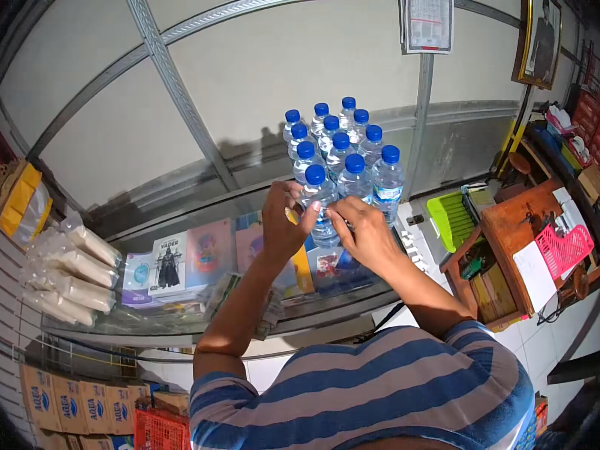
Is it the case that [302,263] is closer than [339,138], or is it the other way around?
[339,138]

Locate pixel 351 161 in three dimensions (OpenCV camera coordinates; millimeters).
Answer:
(83, -101, 355)

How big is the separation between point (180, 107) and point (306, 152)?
85.4cm

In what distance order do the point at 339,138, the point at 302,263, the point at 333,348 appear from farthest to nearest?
the point at 302,263 > the point at 339,138 > the point at 333,348

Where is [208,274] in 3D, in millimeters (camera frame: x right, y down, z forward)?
(-263, 143, 618)

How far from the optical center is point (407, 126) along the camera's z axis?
1.156m

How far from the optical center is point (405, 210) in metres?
1.778

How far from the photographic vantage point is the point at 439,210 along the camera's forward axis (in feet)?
4.327

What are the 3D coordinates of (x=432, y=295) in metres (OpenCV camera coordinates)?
(0.216, 0.118, 0.322)

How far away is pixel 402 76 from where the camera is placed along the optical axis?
955 millimetres

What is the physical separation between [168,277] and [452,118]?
1730 millimetres

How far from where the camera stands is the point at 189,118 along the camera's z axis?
0.928 meters

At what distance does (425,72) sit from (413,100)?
0.195m

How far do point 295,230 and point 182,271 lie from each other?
47.7 centimetres

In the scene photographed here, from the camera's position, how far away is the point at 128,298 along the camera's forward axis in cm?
63.2

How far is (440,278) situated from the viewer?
141.6 cm

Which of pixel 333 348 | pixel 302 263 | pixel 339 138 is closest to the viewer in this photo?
pixel 333 348

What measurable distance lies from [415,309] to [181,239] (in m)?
0.696

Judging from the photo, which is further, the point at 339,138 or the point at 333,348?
the point at 339,138

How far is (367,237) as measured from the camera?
1.035 feet

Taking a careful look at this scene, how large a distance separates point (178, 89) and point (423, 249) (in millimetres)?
1830

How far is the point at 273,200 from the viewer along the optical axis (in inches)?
13.94
